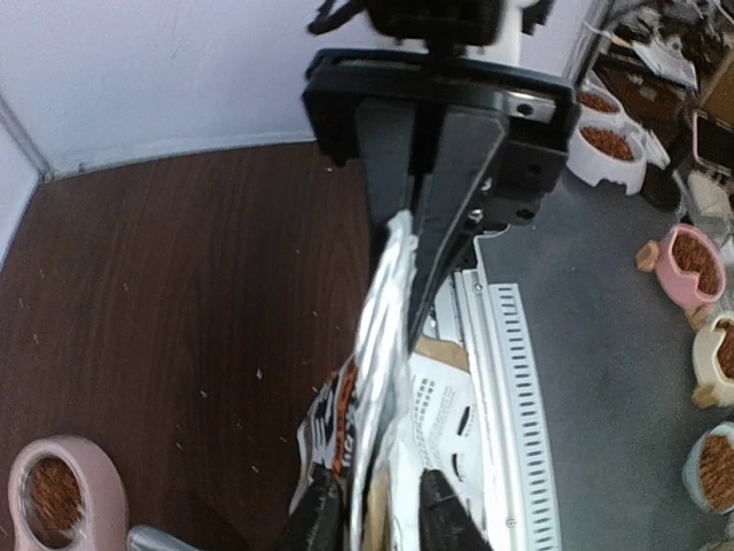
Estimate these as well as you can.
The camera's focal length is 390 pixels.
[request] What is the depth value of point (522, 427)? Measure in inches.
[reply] Somewhere near 15.1 inches.
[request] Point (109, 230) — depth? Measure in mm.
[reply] I'd estimate 487 millimeters.
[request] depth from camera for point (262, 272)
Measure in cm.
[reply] Roughly 46.4 centimeters from the viewpoint.
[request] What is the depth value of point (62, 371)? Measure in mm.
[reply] Estimated at 385 millimeters.
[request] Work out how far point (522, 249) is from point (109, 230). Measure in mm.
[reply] I'd say 602 millimeters.
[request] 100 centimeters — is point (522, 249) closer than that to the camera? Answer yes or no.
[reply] yes
